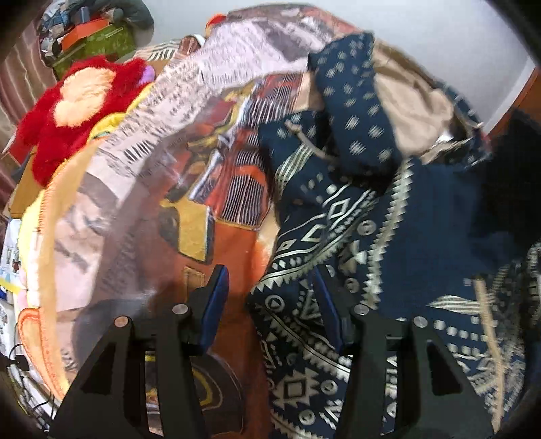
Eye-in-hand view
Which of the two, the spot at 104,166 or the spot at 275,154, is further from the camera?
spot at 275,154
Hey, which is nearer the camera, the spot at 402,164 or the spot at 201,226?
spot at 201,226
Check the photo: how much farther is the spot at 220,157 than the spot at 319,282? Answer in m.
0.080
